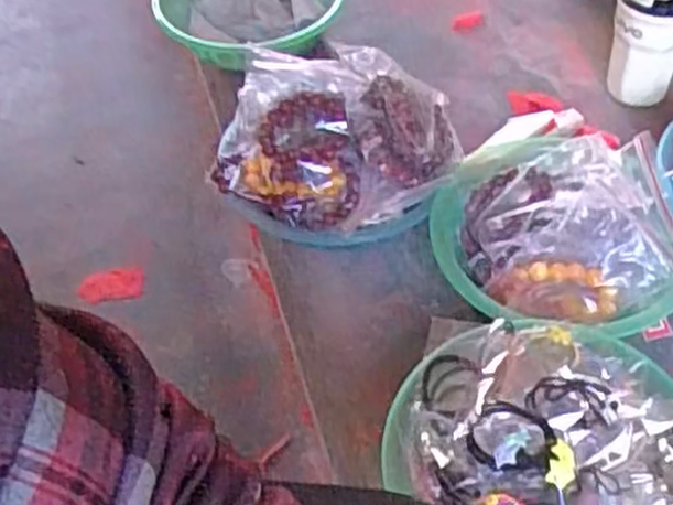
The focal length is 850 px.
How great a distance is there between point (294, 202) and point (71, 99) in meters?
0.786

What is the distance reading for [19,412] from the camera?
0.856 ft

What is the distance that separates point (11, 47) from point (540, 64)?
38.26 inches

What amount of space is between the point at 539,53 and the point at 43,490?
0.969 metres

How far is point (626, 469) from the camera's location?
0.589 metres

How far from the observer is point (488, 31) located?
1.137 metres

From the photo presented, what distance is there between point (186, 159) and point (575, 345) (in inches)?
29.03

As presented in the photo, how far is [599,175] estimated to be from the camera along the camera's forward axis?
2.594ft

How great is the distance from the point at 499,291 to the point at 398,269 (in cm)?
10.9

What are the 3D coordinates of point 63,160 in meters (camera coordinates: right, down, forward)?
(-0.430, -0.146, 1.350)

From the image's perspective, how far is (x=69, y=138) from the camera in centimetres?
139.4

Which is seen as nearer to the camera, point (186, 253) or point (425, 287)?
point (425, 287)

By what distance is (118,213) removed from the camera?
1268mm

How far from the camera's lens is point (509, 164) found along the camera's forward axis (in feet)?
2.748

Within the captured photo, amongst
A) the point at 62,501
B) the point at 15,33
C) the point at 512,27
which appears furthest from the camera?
the point at 15,33

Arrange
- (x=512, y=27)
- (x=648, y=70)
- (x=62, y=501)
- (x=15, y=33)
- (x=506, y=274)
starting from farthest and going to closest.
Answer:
(x=15, y=33), (x=512, y=27), (x=648, y=70), (x=506, y=274), (x=62, y=501)

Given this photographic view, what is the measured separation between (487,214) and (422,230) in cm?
6.3

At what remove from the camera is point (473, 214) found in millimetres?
798

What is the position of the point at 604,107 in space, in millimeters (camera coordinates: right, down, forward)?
(337, -182, 1051)

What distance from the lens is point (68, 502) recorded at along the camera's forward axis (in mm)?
276

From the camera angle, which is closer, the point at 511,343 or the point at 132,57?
the point at 511,343

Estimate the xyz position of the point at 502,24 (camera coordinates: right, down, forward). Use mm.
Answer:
(223, -305, 1123)
